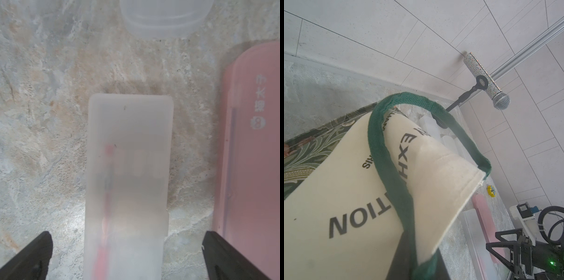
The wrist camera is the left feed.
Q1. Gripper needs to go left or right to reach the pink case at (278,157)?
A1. Right.

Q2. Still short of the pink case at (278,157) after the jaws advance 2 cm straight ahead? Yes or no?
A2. Yes.

